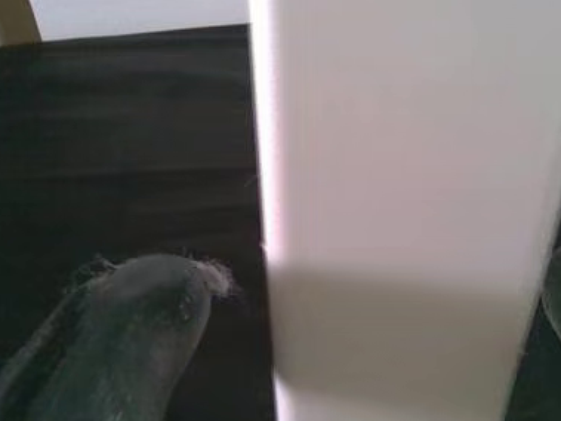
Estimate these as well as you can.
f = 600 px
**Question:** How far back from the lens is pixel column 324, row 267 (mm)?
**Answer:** 79 millimetres

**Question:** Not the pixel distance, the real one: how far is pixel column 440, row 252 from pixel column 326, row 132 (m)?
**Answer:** 0.022 metres

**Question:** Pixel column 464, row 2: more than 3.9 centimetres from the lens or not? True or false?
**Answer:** true

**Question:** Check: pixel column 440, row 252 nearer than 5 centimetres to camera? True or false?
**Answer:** false

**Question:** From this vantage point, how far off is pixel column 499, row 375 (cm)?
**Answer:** 9.1 centimetres

